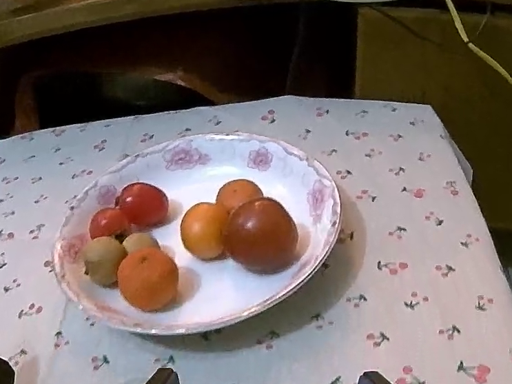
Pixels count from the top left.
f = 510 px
(1) Does the red tomato at x=142, y=203 have a width below 1.2 cm?
Solution: No.
(2) In camera terms, the target is the red tomato at x=142, y=203: what left/right, up/down and forward/back move should the white floral-rimmed plate at x=219, y=293 make to get there? Answer in cm.
Solution: 5.4 cm to the left, 5.6 cm up, 3.2 cm forward.
